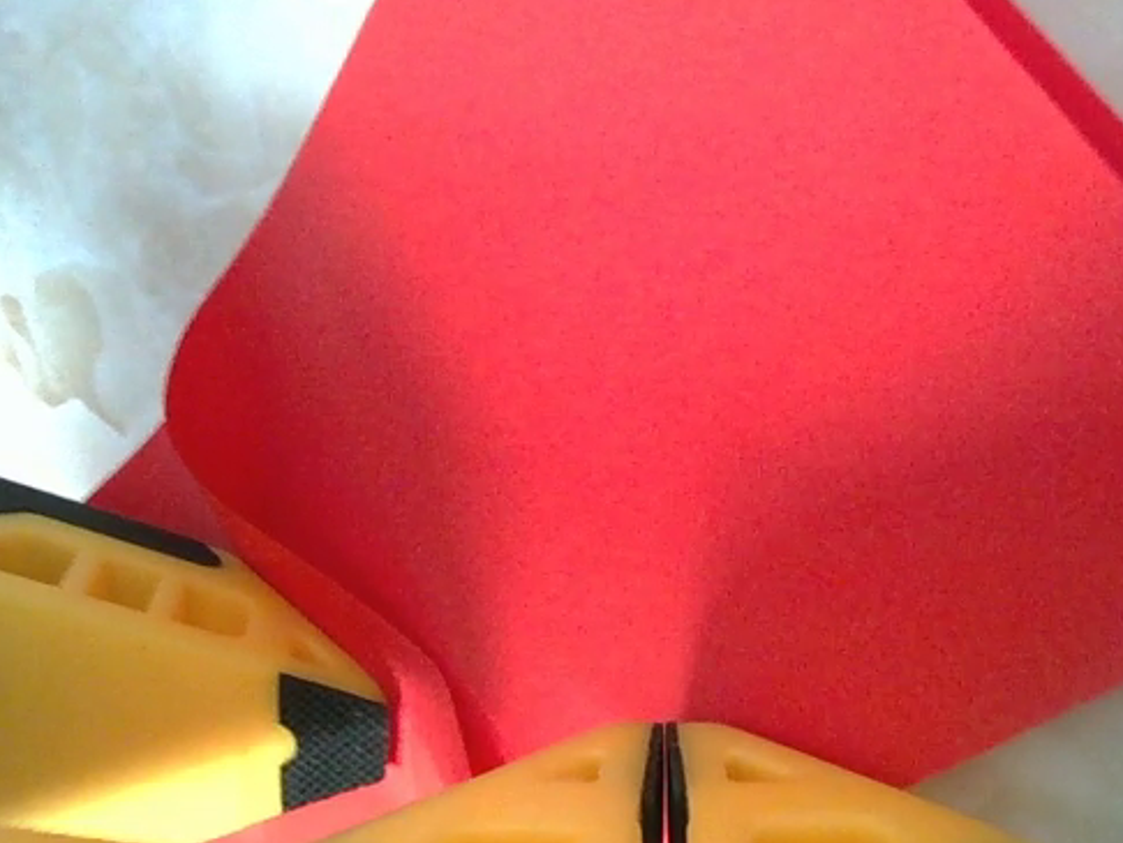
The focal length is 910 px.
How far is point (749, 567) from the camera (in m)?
0.085
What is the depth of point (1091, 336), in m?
0.065
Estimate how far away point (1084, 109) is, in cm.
6.4
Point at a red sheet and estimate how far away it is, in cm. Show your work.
Position in the image: (710, 331)
Edge pixels: (375, 8), (1036, 721)
Size in the image = √((1036 − 375)² + (721 − 8)²) = 972 px
Real size ≈ 9.3 cm
Depth = focal length × real size ÷ size in the image = 910 × 9.3 ÷ 972 = 8.7 cm
